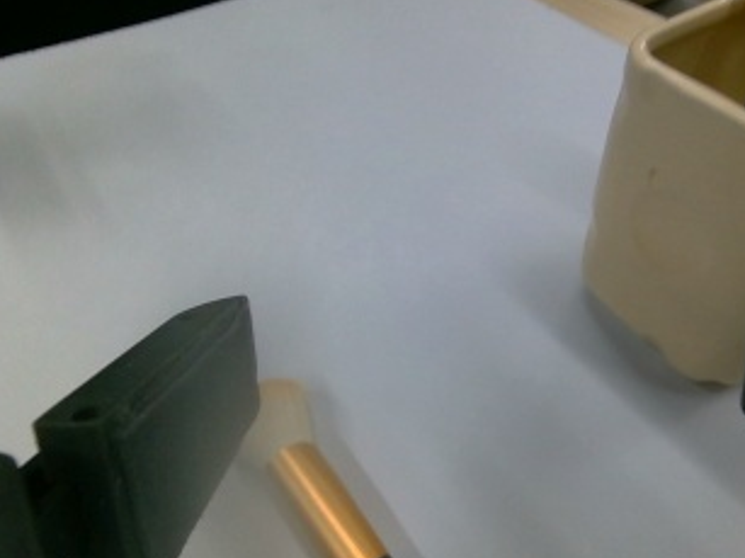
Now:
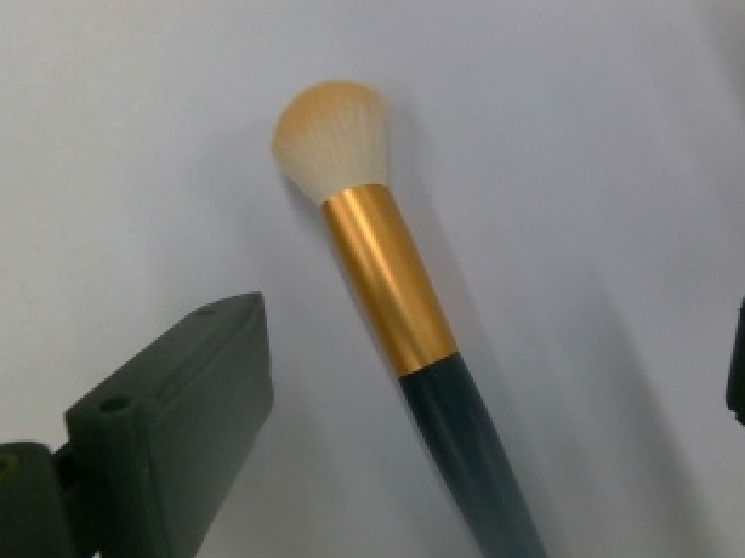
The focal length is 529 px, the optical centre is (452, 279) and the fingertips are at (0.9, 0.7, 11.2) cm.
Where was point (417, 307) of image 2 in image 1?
[349, 525]
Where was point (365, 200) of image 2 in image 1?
[296, 454]
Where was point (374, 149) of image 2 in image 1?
[300, 419]
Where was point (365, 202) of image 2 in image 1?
[296, 455]
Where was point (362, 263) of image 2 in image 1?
[300, 500]
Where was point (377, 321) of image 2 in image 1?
[319, 545]
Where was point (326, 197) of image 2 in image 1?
[268, 459]
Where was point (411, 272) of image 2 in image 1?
[340, 498]
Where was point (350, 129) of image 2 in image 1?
[280, 407]
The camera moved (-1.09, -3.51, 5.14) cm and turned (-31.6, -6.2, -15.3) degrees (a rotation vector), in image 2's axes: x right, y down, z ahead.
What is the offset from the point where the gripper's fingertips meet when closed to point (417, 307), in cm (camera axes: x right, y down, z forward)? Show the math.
Match in image 1: (349, 525)
Lens distortion: small
Without the rotation = (349, 525) rotated by (31.6, 6.2, 15.3) degrees = (396, 194)
Disparity in y = 194 - 307 = -113 px
Pixels from centre = 194 - 279 = -85 px
Depth = (focal length · move down - pixels from centre · move ahead) / disparity = (529 · (-3.51) - (-85) · 5.14) / (-113) = (-1856.79 - (-436.9)) / (-113) = -1419.89 / (-113) = 12.6 cm
Right of the camera = (x - centre x) · depth / focal length = (417 - 452) · 12.6 / 529 = -0.8 cm
Down from the camera = (y - centre y) · depth / focal length = (307 - 279) · 12.6 / 529 = 0.7 cm
Offset = (right, down, depth) - fingertips = (-0.8, 0.7, 12.6) - (0.9, 0.7, 11.2) = (-1.7, 0.0, 1.4) cm
Between the fingers? maybe
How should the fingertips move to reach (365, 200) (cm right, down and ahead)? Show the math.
Match in image 1: (296, 454)
Lens distortion: small
Without the rotation = (296, 454) rotated by (31.6, 6.2, 15.3) degrees = (358, 118)
Disparity in y = 118 - 200 = -82 px
Pixels from centre = 118 - 279 = -161 px
Depth = (focal length · move down - pixels from centre · move ahead) / disparity = (529 · (-3.51) - (-161) · 5.14) / (-82) = (-1856.79 - (-827.54)) / (-82) = -1029.25 / (-82) = 12.6 cm
Right of the camera = (x - centre x) · depth / focal length = (365 - 452) · 12.6 / 529 = -2.1 cm
Down from the camera = (y - centre y) · depth / focal length = (200 - 279) · 12.6 / 529 = -1.9 cm
Offset = (right, down, depth) - fingertips = (-2.1, -1.9, 12.6) - (0.9, 0.7, 11.2) = (-3.0, -2.6, 1.4) cm
Between the fingers? no
